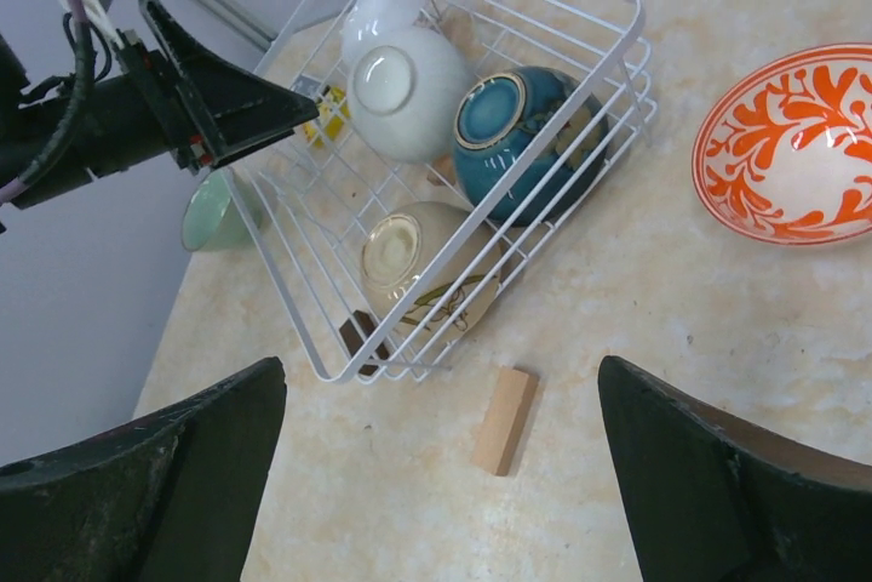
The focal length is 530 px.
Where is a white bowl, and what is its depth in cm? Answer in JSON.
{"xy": [411, 81], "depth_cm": 42.0}
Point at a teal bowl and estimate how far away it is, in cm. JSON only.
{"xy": [510, 103], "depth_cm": 35.7}
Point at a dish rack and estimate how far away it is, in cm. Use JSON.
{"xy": [332, 187], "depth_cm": 62.2}
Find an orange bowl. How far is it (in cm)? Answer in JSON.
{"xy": [827, 140], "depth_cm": 30.3}
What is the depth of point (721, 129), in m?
0.309
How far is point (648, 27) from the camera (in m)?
0.424
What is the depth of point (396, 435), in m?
0.448
